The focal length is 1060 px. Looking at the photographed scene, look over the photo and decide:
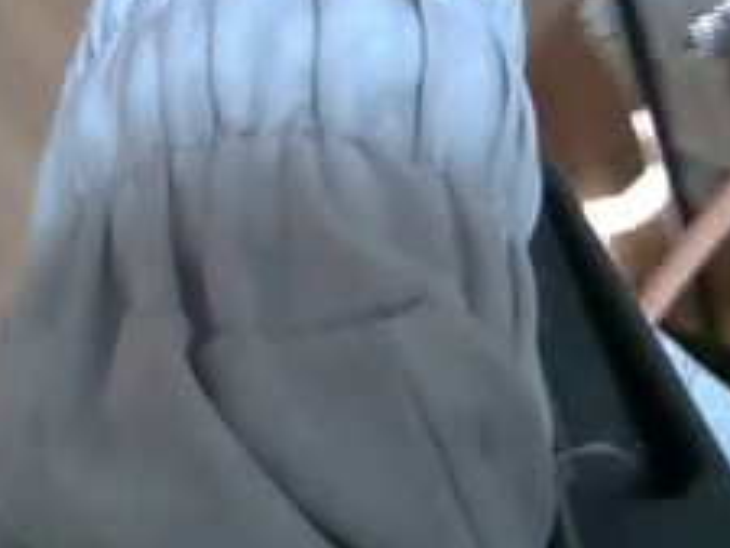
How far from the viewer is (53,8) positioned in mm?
596

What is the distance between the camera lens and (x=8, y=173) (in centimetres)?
61.6

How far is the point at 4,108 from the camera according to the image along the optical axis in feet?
1.960

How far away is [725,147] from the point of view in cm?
84.0

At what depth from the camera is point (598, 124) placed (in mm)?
1119
